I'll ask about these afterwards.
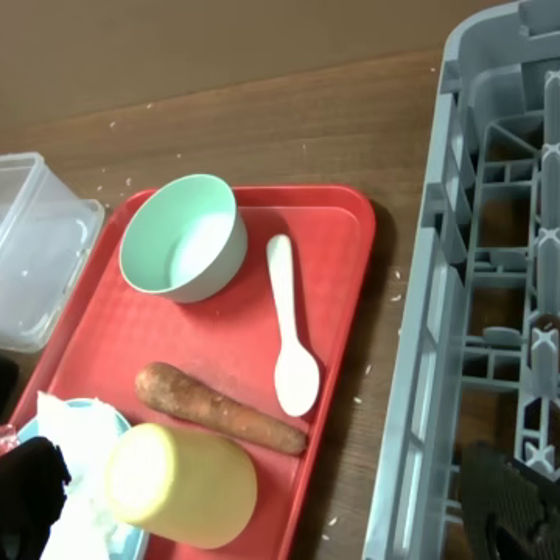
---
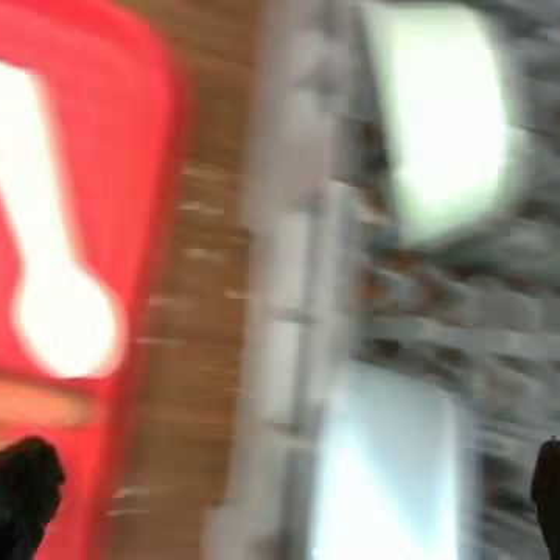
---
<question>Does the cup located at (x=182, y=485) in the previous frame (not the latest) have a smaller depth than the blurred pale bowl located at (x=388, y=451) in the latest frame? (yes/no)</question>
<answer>No</answer>
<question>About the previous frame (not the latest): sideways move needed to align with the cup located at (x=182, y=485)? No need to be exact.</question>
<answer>4 cm to the left</answer>
